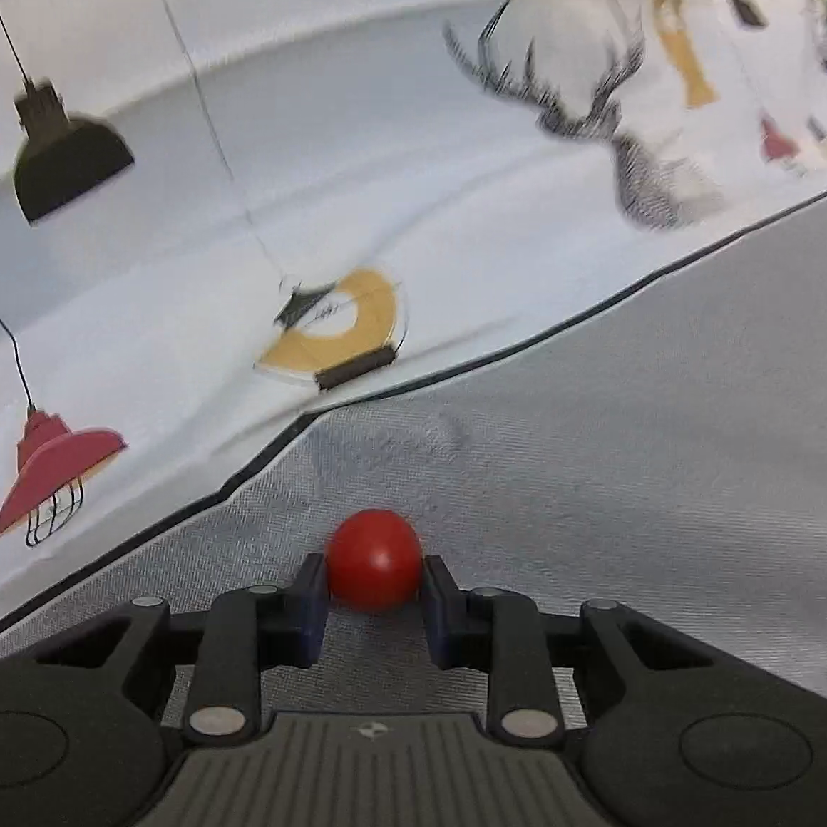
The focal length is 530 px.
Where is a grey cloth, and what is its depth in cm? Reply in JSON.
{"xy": [731, 455], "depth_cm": 17.3}
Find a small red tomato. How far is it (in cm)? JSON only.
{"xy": [374, 555], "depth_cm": 14.1}
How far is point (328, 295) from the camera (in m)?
0.199
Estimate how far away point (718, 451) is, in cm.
17.5
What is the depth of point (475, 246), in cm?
23.5
